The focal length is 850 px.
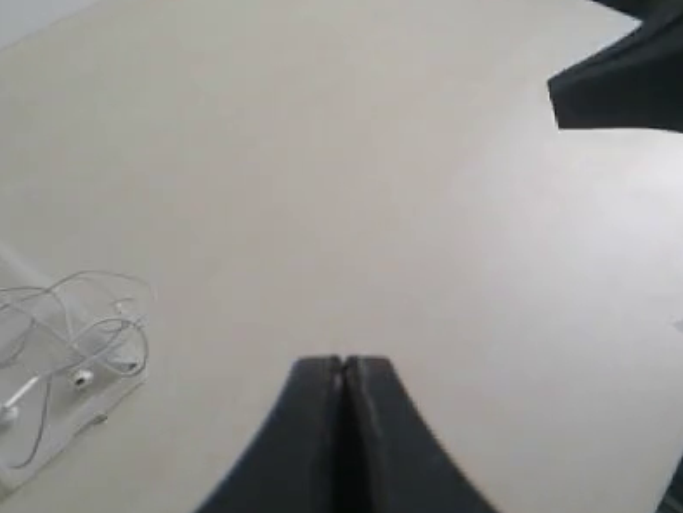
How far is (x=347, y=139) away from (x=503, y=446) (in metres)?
0.324

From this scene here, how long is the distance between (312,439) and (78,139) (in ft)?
2.317

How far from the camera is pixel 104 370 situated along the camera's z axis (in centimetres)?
59.4

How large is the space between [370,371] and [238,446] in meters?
0.473

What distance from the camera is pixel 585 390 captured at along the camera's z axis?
61.9cm

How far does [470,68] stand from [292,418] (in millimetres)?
818

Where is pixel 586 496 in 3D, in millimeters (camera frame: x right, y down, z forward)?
(157, 153, 565)

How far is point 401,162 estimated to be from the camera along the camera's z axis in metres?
0.769

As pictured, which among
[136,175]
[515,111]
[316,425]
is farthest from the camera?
[515,111]

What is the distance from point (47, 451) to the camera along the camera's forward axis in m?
0.552

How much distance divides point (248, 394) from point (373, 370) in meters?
0.492

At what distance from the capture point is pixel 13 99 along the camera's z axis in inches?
30.61

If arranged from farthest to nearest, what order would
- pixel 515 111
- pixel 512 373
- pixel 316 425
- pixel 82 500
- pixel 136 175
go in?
pixel 515 111
pixel 136 175
pixel 512 373
pixel 82 500
pixel 316 425

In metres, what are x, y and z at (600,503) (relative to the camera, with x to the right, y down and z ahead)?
(0.165, 0.157, 0.563)

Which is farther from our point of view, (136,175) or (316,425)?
(136,175)

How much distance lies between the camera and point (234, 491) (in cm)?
8.3

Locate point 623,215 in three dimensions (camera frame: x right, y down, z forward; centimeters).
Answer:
(24.5, -3.6, 74.5)

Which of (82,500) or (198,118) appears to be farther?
(198,118)

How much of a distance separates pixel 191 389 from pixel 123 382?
0.150ft

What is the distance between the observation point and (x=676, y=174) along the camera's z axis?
2.588 feet

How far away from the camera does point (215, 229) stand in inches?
27.28

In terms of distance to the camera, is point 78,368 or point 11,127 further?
point 11,127

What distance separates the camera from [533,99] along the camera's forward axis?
84.7 cm
